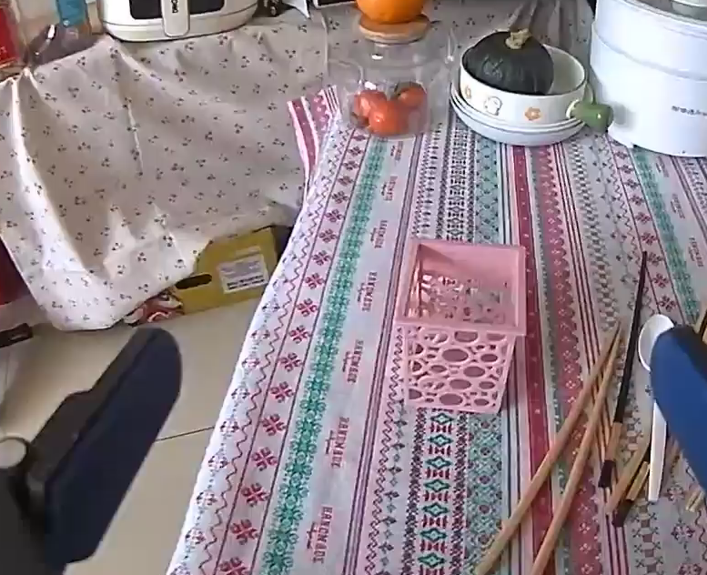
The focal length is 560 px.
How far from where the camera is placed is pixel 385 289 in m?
0.471

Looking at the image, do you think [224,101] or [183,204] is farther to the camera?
[183,204]

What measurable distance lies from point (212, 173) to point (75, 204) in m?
0.208

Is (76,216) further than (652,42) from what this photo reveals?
Yes

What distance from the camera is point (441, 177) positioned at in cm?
56.9

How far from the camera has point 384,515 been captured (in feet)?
1.104

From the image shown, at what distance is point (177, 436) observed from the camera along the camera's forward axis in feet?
2.395

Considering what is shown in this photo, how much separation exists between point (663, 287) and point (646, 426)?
15.0 cm

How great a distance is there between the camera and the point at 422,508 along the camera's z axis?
0.337 m

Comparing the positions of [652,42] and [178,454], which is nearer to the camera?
[652,42]

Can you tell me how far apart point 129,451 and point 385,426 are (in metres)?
0.307

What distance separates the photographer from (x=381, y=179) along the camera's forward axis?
22.48 inches

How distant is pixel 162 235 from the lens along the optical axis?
0.740 meters

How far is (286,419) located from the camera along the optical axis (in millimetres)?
390

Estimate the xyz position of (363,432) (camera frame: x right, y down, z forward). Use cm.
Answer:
(0.5, 10.1, 38.0)

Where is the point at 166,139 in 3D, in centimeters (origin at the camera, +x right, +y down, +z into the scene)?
(-26.3, -19.5, 72.9)

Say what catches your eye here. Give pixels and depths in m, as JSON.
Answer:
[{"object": "pink perforated basket", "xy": [461, 331], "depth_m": 0.317}]

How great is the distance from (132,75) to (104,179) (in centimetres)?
15.3
